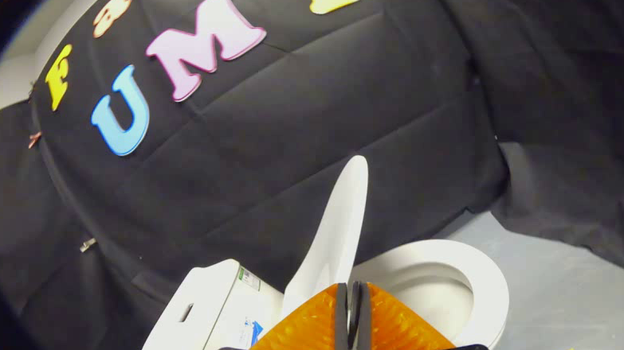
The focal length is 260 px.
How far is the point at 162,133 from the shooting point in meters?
0.75

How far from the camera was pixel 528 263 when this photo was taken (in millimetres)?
499

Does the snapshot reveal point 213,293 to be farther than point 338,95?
No

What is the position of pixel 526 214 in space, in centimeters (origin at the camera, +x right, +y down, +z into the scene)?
(73.6, 15.4, 67.5)

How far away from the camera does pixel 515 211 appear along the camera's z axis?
730mm

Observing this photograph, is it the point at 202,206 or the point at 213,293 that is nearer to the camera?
the point at 213,293

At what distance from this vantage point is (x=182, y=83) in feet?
2.28

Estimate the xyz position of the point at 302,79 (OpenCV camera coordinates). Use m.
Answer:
(-0.033, -0.291, 0.658)

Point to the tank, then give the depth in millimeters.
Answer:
(200, 316), 383 millimeters

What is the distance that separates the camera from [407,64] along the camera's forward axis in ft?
2.06

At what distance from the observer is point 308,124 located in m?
0.70

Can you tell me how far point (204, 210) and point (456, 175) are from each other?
2.759ft

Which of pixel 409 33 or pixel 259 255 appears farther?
pixel 259 255

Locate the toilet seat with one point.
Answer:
(482, 285)

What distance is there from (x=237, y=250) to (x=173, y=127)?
0.52 metres

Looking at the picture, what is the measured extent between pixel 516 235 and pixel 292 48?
0.93 m

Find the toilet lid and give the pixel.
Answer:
(338, 237)

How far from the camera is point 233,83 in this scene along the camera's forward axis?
678 mm

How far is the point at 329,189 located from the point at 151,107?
2.202 ft

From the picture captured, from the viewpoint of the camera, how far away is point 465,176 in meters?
0.75
